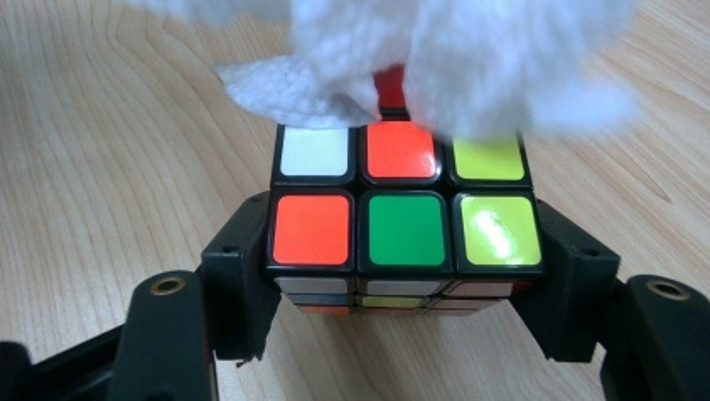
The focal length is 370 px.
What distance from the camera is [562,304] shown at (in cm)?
6.3

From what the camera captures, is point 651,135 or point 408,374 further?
point 651,135

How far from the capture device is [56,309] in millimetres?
130

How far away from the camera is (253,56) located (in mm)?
196

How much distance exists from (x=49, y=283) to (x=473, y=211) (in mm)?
153

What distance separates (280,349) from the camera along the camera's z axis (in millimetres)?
128

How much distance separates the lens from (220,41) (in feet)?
0.657

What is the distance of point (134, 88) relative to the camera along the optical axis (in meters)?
0.181

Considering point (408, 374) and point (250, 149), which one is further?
point (250, 149)

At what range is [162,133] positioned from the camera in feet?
0.553

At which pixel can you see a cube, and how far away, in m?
(405, 223), 0.066 m

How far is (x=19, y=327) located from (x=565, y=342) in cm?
16.7

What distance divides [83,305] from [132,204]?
42 mm

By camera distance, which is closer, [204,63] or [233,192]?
[233,192]

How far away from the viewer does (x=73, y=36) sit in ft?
0.643

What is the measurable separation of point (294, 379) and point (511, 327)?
0.081 metres

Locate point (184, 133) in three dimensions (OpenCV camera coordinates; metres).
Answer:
(-0.079, -0.031, 0.169)

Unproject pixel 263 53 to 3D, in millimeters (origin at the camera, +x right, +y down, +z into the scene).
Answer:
(-49, -80, 198)
